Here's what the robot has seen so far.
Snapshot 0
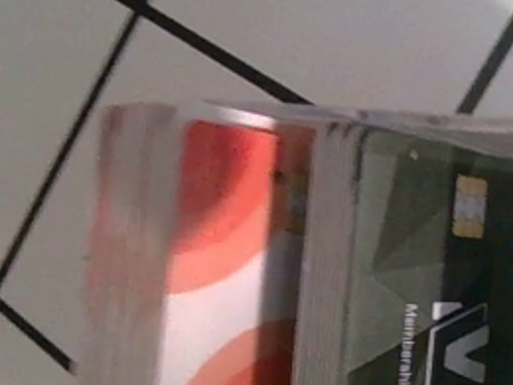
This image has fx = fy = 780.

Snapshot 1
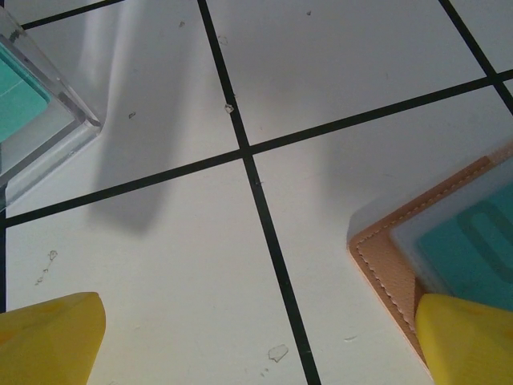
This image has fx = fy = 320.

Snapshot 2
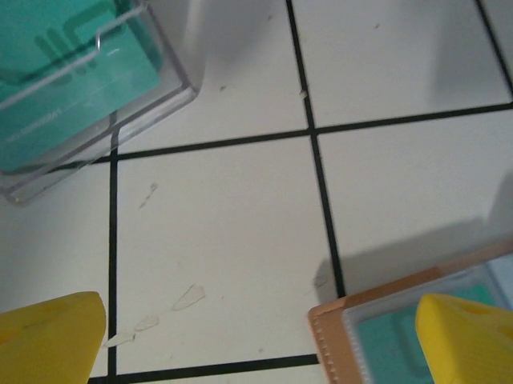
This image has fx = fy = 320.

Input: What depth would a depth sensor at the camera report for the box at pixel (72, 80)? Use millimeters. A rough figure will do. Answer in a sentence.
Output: The box at pixel (72, 80) sits about 139 millimetres away.
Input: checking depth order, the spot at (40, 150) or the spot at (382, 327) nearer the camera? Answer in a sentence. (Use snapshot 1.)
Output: The spot at (382, 327) is closest.
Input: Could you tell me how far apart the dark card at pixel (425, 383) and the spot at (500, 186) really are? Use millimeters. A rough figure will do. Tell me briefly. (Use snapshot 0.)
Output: 39 millimetres
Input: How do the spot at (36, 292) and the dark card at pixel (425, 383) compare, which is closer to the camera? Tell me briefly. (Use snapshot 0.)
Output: the dark card at pixel (425, 383)
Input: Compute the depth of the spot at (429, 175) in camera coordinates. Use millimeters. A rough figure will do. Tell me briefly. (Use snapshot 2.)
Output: Somewhere near 145 millimetres.
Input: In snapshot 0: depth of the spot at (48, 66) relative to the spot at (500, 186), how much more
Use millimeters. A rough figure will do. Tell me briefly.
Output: 104 millimetres farther.
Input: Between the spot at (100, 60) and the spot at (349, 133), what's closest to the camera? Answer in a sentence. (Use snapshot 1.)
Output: The spot at (349, 133) is closer.
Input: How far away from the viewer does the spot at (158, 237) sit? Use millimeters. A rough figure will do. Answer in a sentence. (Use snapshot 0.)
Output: The spot at (158, 237) sits about 124 millimetres away.
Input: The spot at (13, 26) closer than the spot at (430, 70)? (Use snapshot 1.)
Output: Nope
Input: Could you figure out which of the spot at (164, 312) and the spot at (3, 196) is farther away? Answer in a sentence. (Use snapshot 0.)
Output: The more distant is the spot at (3, 196).
